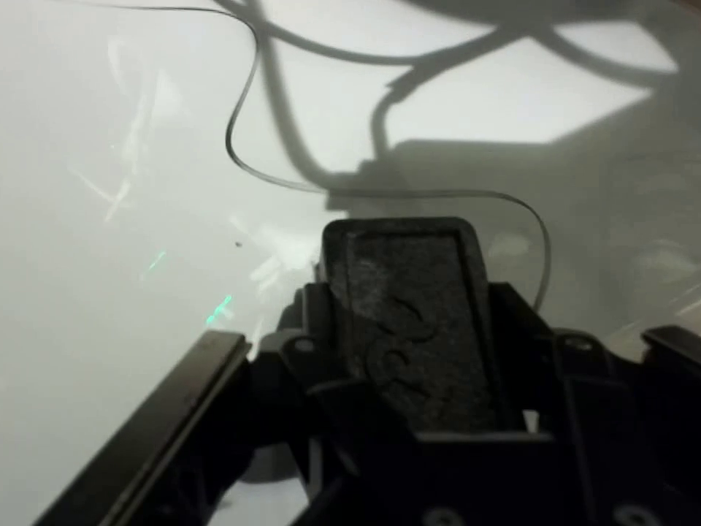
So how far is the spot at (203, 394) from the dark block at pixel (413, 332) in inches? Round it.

3

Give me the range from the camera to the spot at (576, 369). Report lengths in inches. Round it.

5

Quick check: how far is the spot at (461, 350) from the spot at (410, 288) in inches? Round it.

1

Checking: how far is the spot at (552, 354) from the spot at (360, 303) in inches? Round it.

2

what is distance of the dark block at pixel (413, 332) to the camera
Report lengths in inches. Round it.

6

